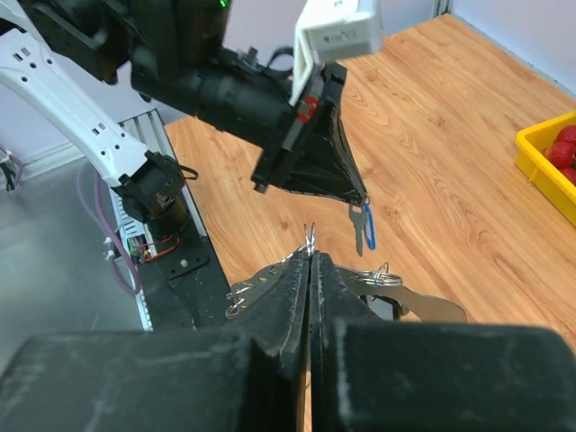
> From the camera, how far is point <193, 76> (centimetres)?
26.1
> From the camera, how far is point <75, 262> (centimetres)?
63.6
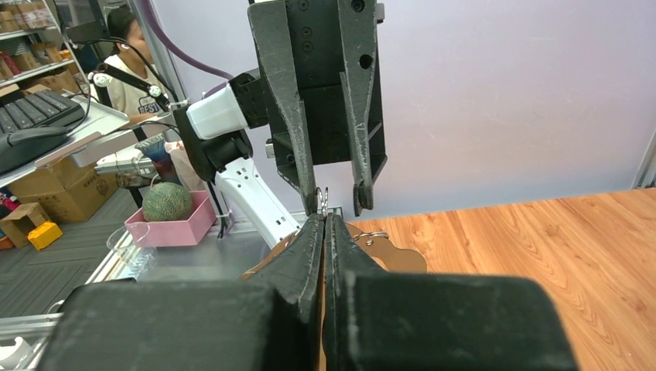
> From the camera, how far is point <28, 184> (centimetres)?
250.7
> From the camera, how far is point <87, 155> (centimetres)?
60.3
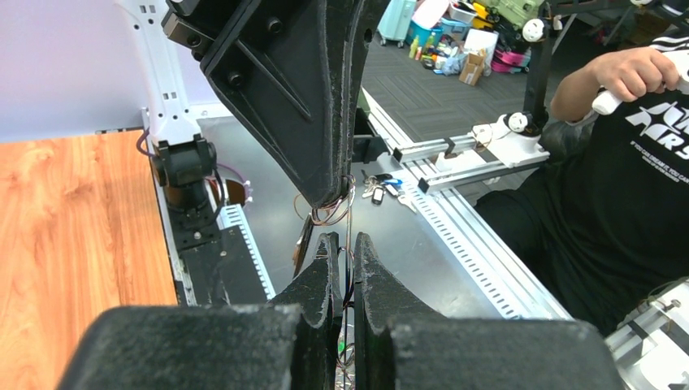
> From the camera, how far is point <595, 286> (centimetres)?
81.9
> From the camera, how far is point <424, 126> (centimetres)?
257.6
